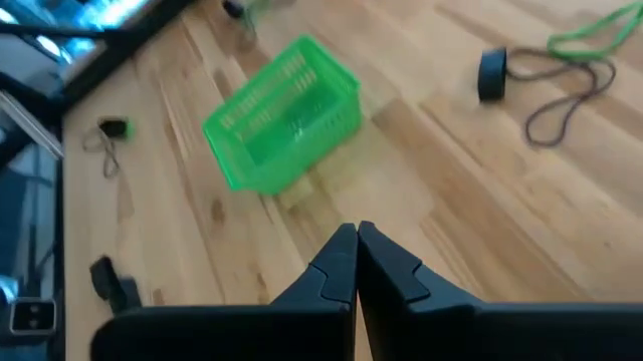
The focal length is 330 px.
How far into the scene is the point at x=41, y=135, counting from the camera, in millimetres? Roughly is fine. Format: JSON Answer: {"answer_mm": 577}
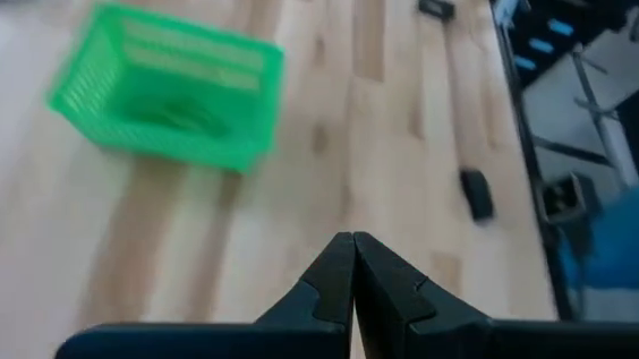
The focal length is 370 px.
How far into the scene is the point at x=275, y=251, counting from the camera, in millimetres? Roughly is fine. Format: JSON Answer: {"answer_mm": 297}
